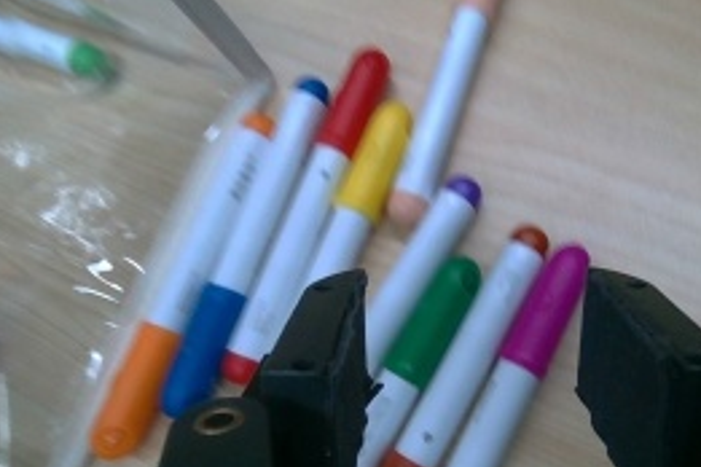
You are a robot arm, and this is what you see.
In order to be centred horizontally, the magenta-capped marker at x=535, y=334 would have to be shifted to the left.
The blue marker at x=186, y=387 is the target; the vertical direction the peach-capped marker at x=404, y=202 needs to travel in the image is down.
In this picture, the peach-capped marker at x=404, y=202 is positioned, with respect to the magenta-capped marker at x=535, y=334, to the left.
To place the blue marker at x=186, y=387 at the magenta-capped marker at x=535, y=334, the robot would have to move it horizontally to the right in the image.
The answer for where the peach-capped marker at x=404, y=202 is vertically in the image relative to the magenta-capped marker at x=535, y=334 is up.
